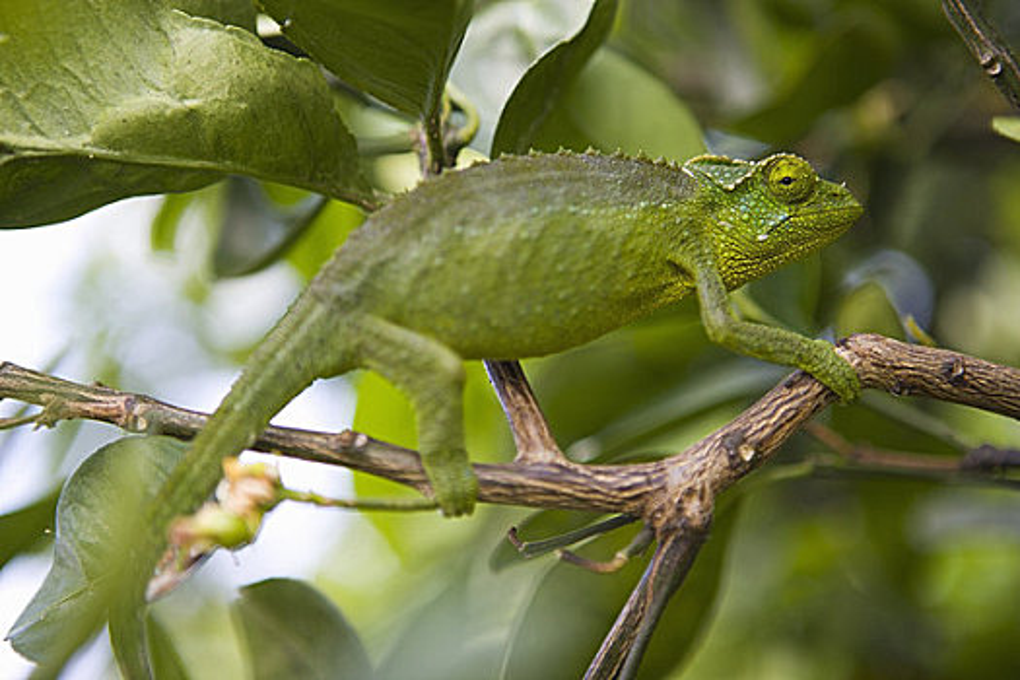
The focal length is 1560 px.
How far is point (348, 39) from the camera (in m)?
0.308
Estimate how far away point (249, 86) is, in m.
0.316
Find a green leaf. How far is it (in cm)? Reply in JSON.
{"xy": [92, 544], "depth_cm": 30.1}
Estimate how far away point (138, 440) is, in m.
0.313
